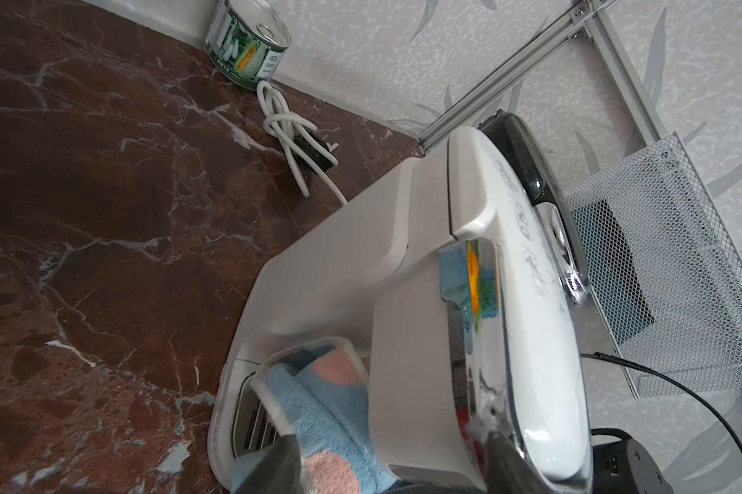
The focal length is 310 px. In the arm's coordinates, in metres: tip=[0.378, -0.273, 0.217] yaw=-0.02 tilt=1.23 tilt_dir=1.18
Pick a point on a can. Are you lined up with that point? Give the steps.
Can: pixel (247, 37)
Going straight down, the gripper lands at: (176, 477)
Error right in the image ≈ -0.082 m, ignoring height (the point only appears right of the landing spot because of the viewpoint)
Error up in the image ≈ 0.367 m
Image right, in the arm's axes = (cos(yaw), sin(yaw)) = (cos(-0.02), sin(-0.02)) = (1.000, -0.020)
Image up, in the arm's axes = (-sin(yaw), cos(yaw)) = (0.020, 1.000)
Move = error right * image right + error up * image up = -0.082 * (1.000, -0.020) + 0.367 * (0.020, 1.000) = (-0.075, 0.369) m
New position = tip + move = (0.378, -0.273) + (-0.075, 0.369) = (0.303, 0.096) m
Distance to move = sqrt((-0.075)^2 + 0.369^2) = 0.377 m
Lined up (within 0.02 m)? 0.377 >= 0.02, so no
